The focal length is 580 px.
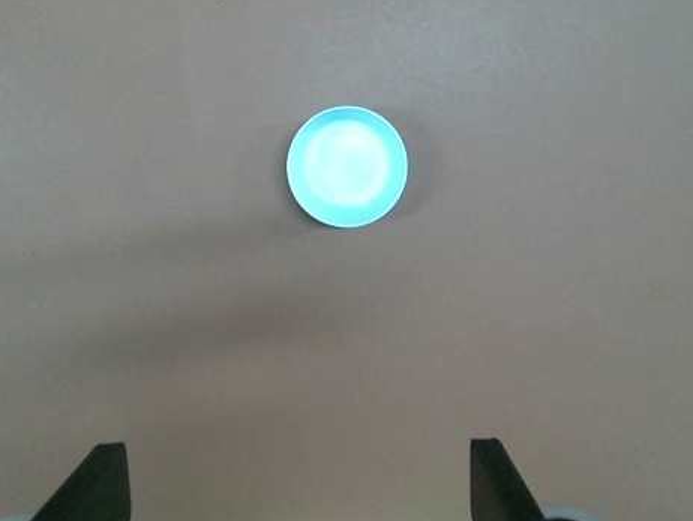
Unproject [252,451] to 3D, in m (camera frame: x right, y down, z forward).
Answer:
(-0.111, 0.225, 0.693)

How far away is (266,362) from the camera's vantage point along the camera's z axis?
0.667 metres

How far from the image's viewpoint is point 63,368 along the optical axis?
2.191ft

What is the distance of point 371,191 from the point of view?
0.609m

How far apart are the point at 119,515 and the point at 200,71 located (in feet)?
1.729

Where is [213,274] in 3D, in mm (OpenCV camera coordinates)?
(-147, 15, 643)

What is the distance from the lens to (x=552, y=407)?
0.681 m

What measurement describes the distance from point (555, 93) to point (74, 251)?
54.6 centimetres

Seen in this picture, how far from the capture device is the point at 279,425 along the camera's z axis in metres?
0.685

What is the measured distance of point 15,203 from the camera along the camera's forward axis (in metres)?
0.623

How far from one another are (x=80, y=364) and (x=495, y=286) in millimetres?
481

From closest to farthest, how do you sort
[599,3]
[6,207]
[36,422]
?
[599,3], [6,207], [36,422]

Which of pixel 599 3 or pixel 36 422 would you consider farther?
pixel 36 422

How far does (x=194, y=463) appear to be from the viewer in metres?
0.696

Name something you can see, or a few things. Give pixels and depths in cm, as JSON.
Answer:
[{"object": "blue bowl", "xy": [348, 167], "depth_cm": 60.6}]

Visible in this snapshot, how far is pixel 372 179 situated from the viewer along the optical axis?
1.995 ft

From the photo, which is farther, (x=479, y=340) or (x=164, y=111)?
(x=479, y=340)

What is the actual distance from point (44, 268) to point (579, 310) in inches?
23.63
